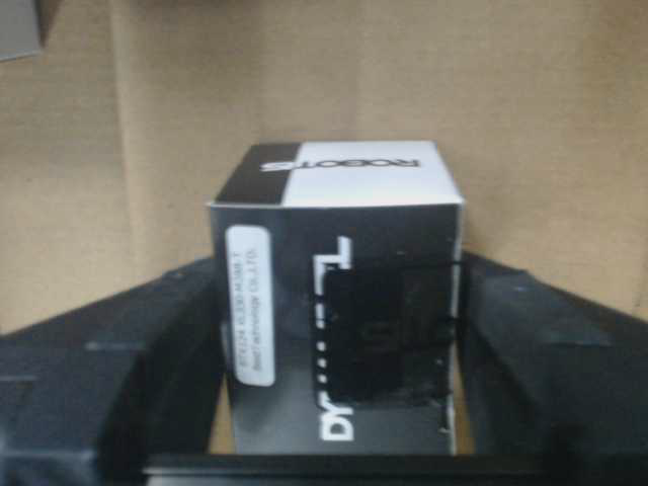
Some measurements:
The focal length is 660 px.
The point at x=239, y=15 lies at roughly 15.6 cm from the camera.
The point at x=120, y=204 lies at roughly 17.3 cm from the camera.
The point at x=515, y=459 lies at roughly 7.7 cm from the camera.
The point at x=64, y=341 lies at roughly 9.5 cm from the camera.
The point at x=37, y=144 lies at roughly 17.2 cm from the camera.
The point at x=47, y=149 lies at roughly 17.2 cm from the camera.
